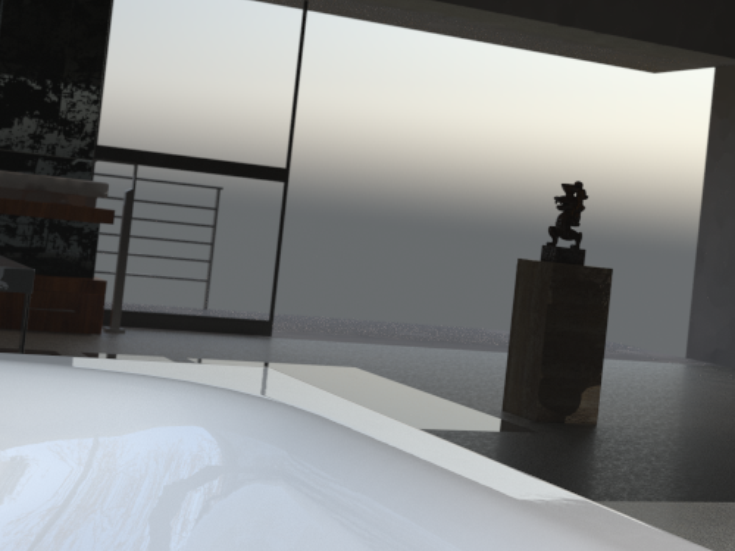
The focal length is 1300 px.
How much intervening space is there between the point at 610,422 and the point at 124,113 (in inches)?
70.0

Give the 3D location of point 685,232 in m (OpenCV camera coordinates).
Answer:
(1.01, -0.14, 4.13)

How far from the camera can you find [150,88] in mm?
3386

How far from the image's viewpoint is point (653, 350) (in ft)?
13.5

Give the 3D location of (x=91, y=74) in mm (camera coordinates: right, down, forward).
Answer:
(-704, -515, 3321)

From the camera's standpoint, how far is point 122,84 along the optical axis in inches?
132

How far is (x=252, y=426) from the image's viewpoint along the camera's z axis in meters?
1.85

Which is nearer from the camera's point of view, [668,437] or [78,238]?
[78,238]

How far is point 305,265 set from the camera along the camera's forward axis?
3.60 meters

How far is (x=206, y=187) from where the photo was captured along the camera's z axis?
11.4 ft

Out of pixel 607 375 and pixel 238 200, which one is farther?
pixel 607 375

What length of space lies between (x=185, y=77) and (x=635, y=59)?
4.73 ft

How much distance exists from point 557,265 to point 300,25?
3.54 feet

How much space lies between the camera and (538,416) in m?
3.95

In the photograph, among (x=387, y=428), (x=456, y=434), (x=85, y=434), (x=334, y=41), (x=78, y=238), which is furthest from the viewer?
(x=456, y=434)

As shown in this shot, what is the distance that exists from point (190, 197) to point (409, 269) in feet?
2.23

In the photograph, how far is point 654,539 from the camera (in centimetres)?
125

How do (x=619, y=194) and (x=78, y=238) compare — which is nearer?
(x=78, y=238)

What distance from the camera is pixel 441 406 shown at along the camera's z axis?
381cm

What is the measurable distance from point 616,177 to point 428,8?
0.82 m

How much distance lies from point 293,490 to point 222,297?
1881mm

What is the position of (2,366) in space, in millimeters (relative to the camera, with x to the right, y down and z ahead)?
(-556, 138, 2012)

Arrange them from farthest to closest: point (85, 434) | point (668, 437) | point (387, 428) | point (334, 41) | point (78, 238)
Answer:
point (668, 437), point (334, 41), point (78, 238), point (85, 434), point (387, 428)
